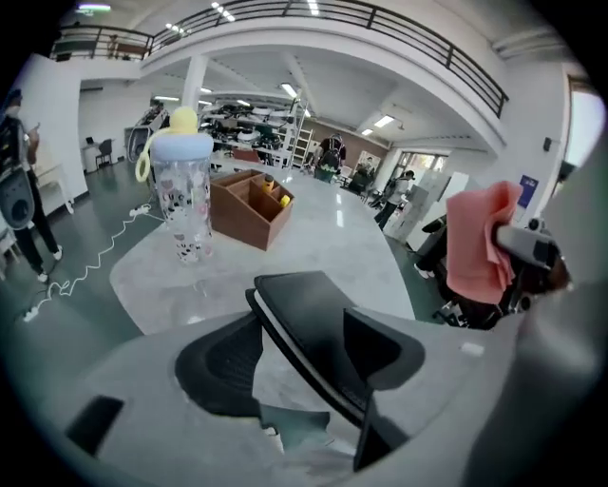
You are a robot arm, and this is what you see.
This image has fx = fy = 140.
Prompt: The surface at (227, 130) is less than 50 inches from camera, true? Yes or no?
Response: No

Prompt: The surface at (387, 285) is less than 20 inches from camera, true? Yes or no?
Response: Yes

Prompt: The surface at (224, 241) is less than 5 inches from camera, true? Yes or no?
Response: No

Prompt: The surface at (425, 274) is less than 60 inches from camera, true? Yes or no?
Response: No

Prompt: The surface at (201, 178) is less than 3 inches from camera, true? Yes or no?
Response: No

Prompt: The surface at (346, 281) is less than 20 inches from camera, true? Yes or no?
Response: Yes

